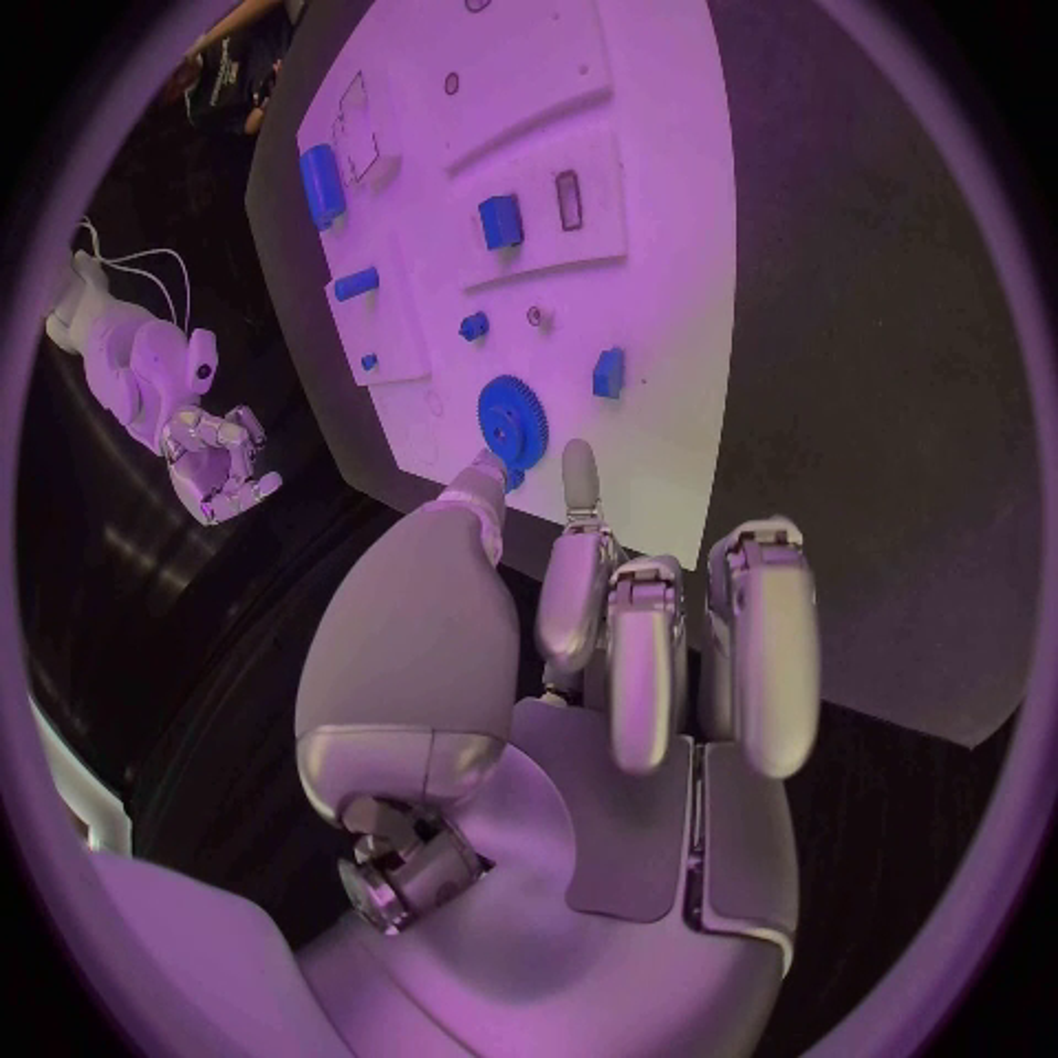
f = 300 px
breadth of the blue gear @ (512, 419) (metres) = 0.05
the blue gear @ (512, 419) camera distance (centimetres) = 21
